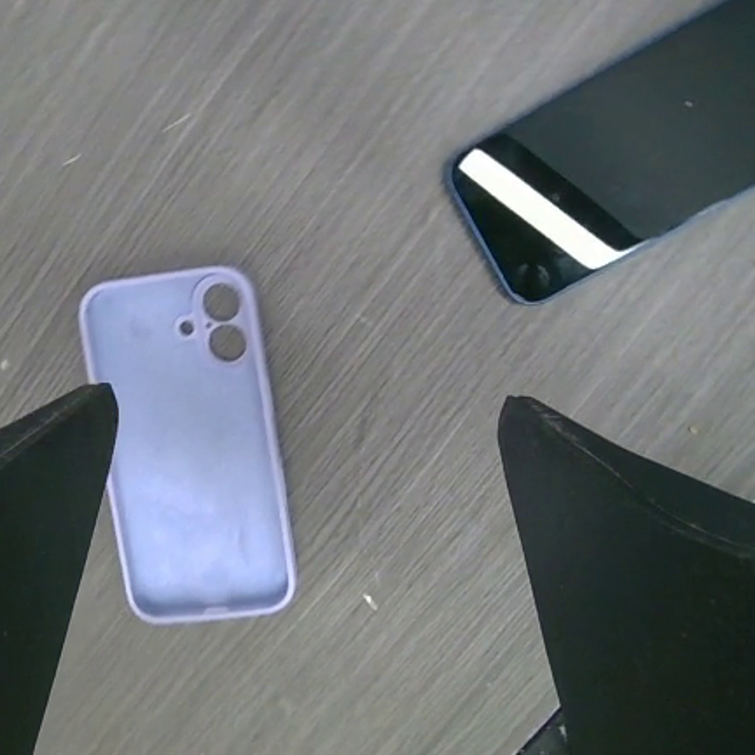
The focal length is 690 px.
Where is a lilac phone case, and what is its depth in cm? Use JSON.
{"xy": [184, 460], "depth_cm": 30.1}
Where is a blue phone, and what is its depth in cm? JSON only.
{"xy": [645, 144], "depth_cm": 27.2}
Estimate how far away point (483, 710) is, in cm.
30.4
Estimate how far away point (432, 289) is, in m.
0.29
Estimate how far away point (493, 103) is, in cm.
27.8
